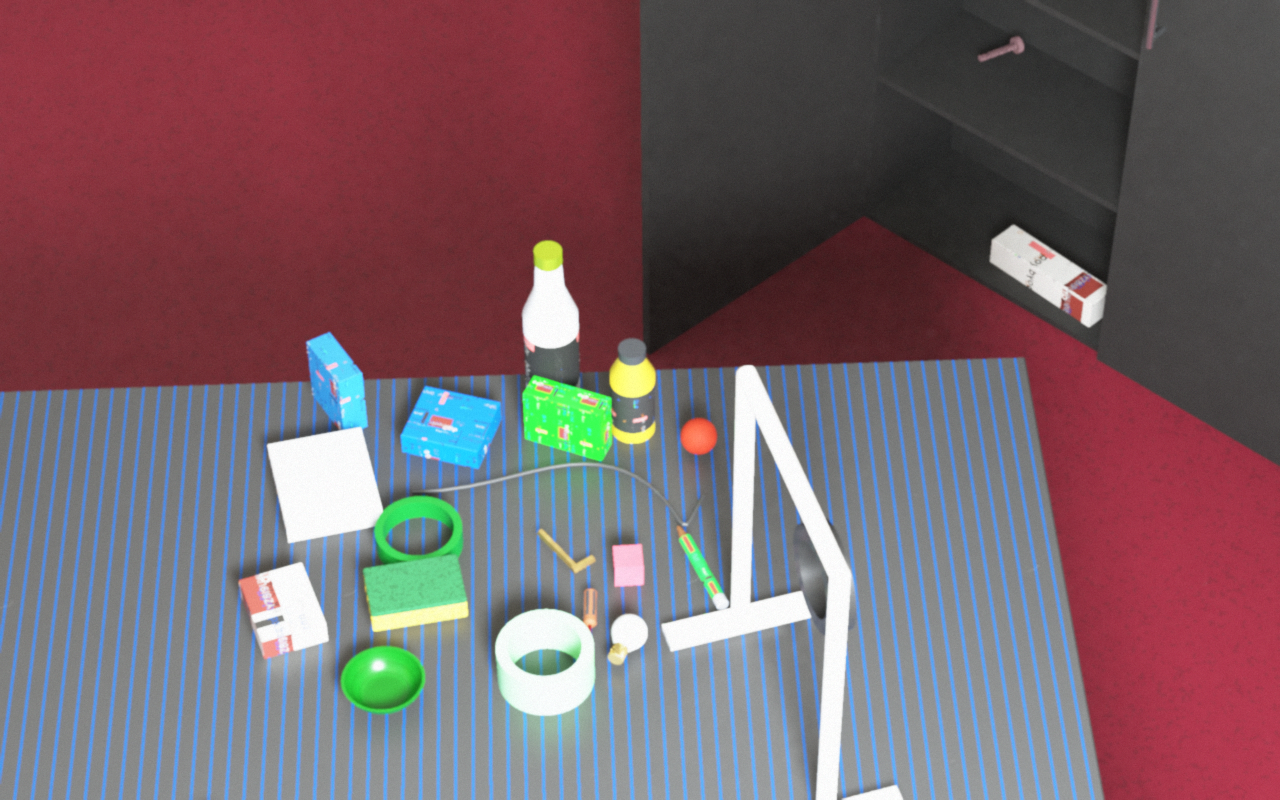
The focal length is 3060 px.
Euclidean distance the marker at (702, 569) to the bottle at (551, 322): 1 foot
